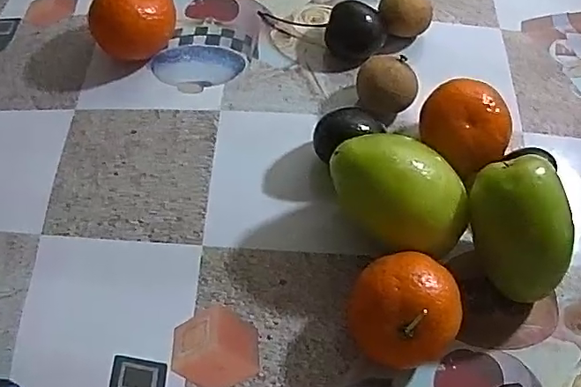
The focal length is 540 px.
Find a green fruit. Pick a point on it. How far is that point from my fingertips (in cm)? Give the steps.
Where the fingertips would meet: at (248, 365), depth ≈ 13.1 cm
Green fruit: at (395, 187), depth ≈ 16.7 cm
Forward = object depth − fingertip depth = 16.7 − 13.1 = 3.6 cm
Right of the fingertips ≈ 4.6 cm
Down from the fingertips ≈ -4.7 cm
Total distance = √(forward² + right² + down²) = √(3.6² + 4.6² + (-4.7)²) = 7.5 cm
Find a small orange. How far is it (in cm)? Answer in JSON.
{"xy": [463, 119], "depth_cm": 18.6}
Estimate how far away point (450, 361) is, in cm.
17.9
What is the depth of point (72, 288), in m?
0.198
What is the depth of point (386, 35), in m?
0.227
